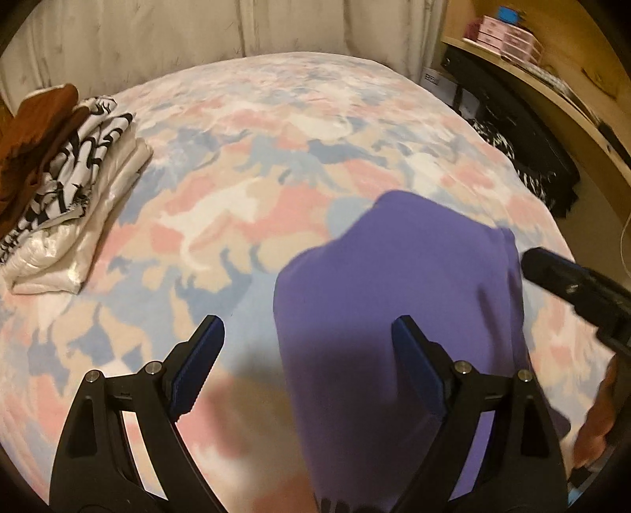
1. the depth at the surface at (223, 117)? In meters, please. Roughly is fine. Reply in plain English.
Relative to the camera, the surface at (223, 117) sits at a depth of 0.44 m.
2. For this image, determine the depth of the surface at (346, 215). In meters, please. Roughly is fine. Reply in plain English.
The camera is separated from the surface at (346, 215) by 0.29 m.
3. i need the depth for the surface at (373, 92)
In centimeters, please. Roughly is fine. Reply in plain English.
The range from the camera to the surface at (373, 92) is 55 cm.
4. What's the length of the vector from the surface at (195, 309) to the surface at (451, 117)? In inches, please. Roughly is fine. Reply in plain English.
Straight-line distance, the surface at (195, 309) to the surface at (451, 117): 29 in.
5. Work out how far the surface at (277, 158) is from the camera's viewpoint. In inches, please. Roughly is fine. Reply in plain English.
From the lens, the surface at (277, 158) is about 14 in away.
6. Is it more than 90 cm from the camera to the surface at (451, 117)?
No.
